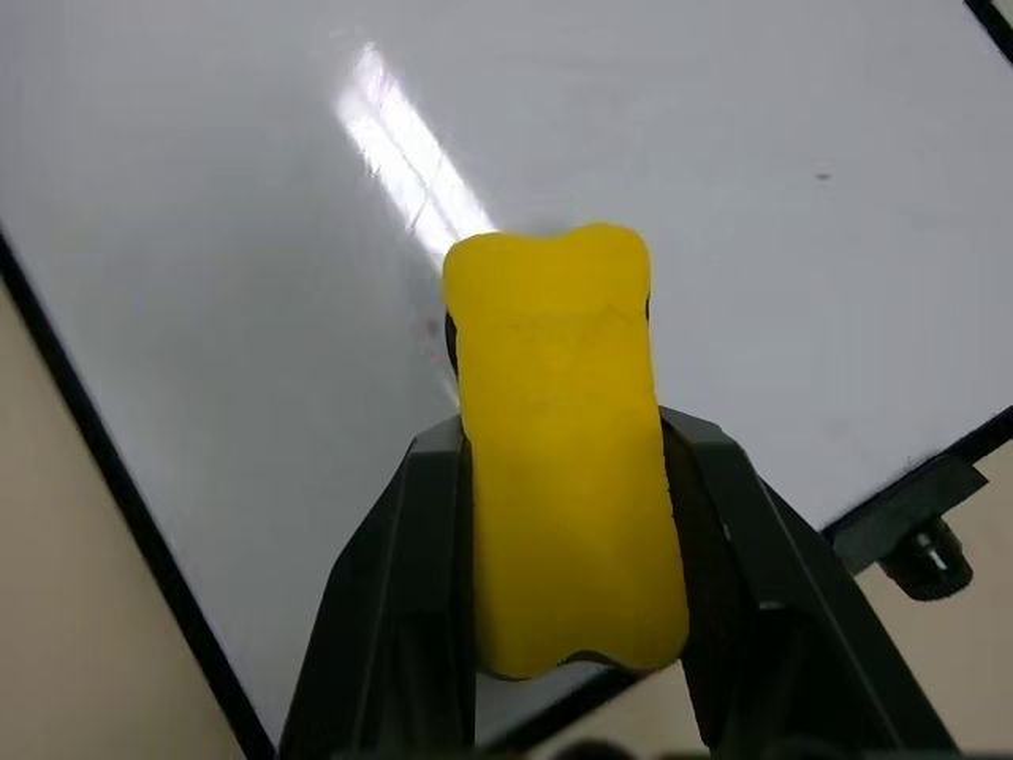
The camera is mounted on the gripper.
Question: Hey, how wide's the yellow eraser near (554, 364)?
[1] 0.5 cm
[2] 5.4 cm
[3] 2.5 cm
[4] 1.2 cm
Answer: [3]

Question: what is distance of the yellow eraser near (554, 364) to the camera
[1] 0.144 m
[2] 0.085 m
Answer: [2]

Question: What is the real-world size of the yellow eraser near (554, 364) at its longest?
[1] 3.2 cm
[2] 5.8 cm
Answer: [2]

